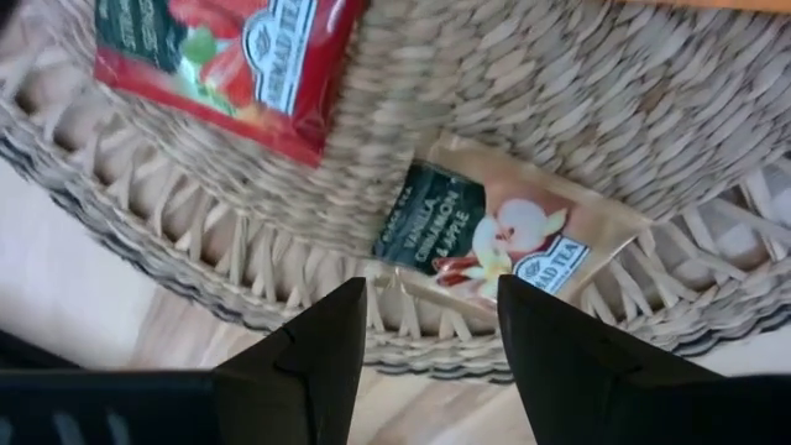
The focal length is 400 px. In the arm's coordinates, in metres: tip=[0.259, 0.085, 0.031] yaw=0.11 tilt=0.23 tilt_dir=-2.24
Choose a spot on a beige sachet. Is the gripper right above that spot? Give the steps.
Beige sachet: pixel (507, 235)
Where the gripper would land: (442, 238)
Error right in the picture ~ 0.021 m
Error up in the picture ~ 0.003 m
Picture right, in the arm's axes = (cos(yaw), sin(yaw)) = (cos(0.11), sin(0.11)) = (0.994, 0.110)
Picture up, in the arm's axes = (-sin(yaw), cos(yaw)) = (-0.110, 0.994)
Move = error right * picture right + error up * picture up = 0.021 * (0.994, 0.110) + 0.003 * (-0.110, 0.994) = (0.021, 0.005) m
New position = tip + move = (0.259, 0.085) + (0.021, 0.005) = (0.280, 0.090) m
Length of the move = sqrt(0.021**2 + 0.005**2) = 0.022 m
Lined up (within 0.02 m)? 0.022 >= 0.02, so no
